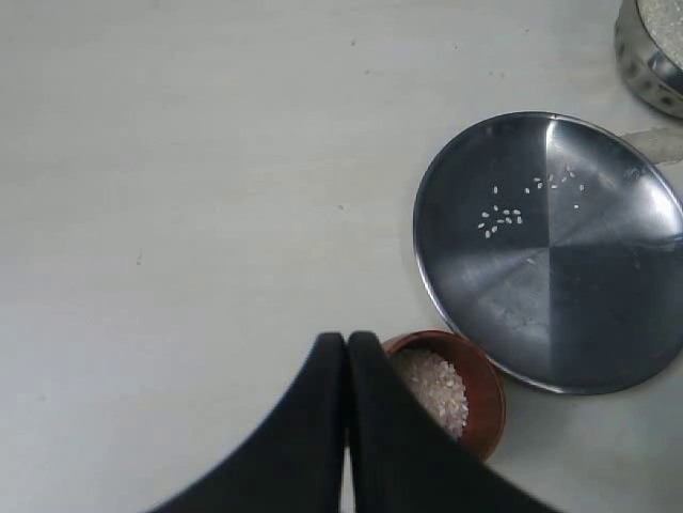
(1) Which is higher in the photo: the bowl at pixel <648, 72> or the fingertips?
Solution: The bowl at pixel <648, 72>.
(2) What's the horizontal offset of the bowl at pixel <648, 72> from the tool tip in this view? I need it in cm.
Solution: Right by 22.3 cm.
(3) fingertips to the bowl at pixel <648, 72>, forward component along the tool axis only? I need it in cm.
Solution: 30.2 cm.
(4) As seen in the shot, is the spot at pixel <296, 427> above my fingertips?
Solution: No.
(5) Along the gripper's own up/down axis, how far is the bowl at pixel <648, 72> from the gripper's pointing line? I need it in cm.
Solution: Up by 4.6 cm.
